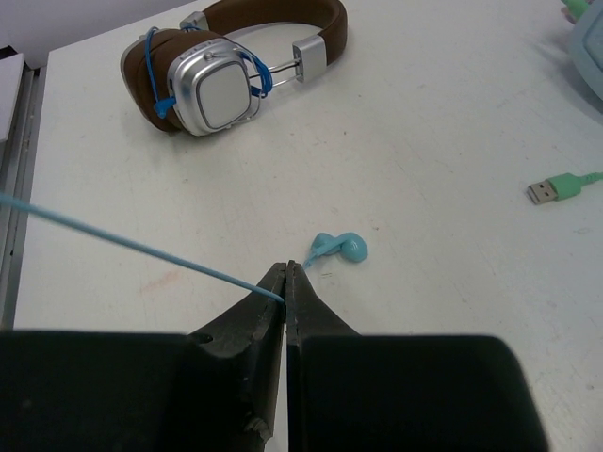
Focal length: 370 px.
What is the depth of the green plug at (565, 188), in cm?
23.7
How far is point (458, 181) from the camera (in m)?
0.25
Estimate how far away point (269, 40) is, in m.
0.39
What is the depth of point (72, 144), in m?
0.35
